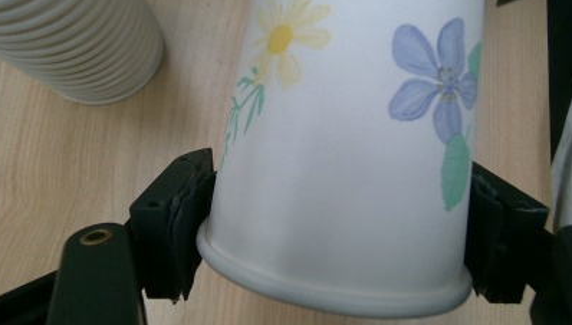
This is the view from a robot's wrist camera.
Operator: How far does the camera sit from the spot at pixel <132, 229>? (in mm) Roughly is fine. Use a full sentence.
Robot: From the lens, the spot at pixel <132, 229> is about 68 mm away.
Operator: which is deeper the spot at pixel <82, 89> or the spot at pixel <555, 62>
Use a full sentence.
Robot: Between the spot at pixel <82, 89> and the spot at pixel <555, 62>, the object deeper in the scene is the spot at pixel <555, 62>.
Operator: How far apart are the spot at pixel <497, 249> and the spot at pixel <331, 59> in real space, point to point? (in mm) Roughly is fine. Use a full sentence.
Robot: The 3D distance between the spot at pixel <497, 249> and the spot at pixel <331, 59> comes to 56 mm.
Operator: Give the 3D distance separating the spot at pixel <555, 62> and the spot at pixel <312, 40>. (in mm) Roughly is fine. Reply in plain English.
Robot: Straight-line distance, the spot at pixel <555, 62> to the spot at pixel <312, 40>: 234 mm.
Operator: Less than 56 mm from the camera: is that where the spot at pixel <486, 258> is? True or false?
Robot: false
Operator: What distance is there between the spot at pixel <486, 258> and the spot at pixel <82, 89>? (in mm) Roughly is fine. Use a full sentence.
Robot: The 3D distance between the spot at pixel <486, 258> and the spot at pixel <82, 89> comes to 185 mm.
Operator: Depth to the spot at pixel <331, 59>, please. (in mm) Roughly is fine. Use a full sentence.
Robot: As far as I can tell, the spot at pixel <331, 59> is 61 mm from the camera.
